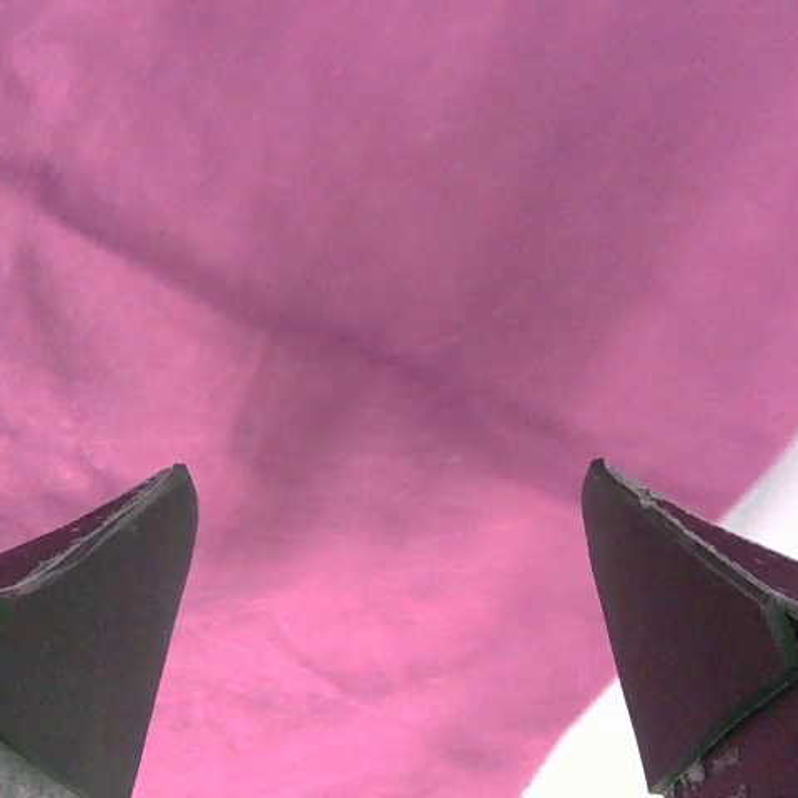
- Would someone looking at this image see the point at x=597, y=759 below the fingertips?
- Yes.
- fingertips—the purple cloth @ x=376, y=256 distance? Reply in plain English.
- It's 2.2in.
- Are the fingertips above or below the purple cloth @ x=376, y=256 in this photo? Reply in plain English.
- The fingertips appear below the purple cloth @ x=376, y=256 in the photo.
